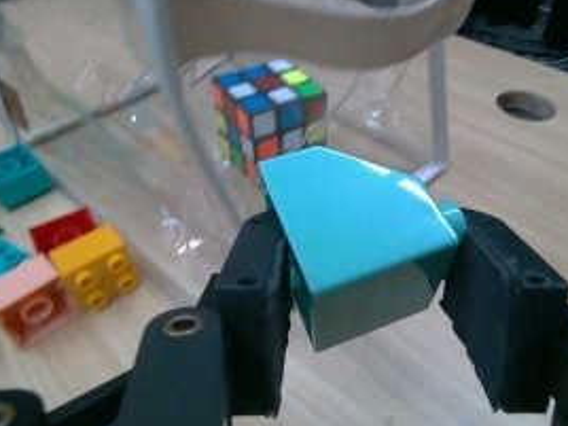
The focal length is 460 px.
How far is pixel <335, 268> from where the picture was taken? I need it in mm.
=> It's 83 mm away.
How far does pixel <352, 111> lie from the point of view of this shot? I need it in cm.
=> 37.6 cm.
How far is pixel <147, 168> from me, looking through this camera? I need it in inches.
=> Around 13.1 in.
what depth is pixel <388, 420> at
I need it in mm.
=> I'd say 197 mm.
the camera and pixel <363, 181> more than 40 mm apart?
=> Yep
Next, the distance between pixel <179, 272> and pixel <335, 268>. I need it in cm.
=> Close to 19.4 cm.
